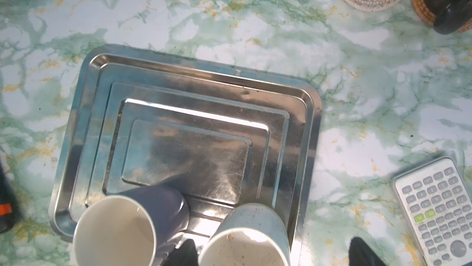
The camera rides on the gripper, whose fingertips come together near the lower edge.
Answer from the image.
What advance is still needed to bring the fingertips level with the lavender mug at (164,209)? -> about 0.113 m
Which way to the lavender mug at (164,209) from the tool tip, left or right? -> left
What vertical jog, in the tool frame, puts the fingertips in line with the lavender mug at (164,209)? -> down by 0.096 m
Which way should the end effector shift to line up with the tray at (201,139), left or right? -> left
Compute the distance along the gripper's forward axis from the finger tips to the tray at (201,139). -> about 0.199 m
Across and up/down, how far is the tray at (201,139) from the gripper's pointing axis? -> left by 0.094 m and down by 0.060 m
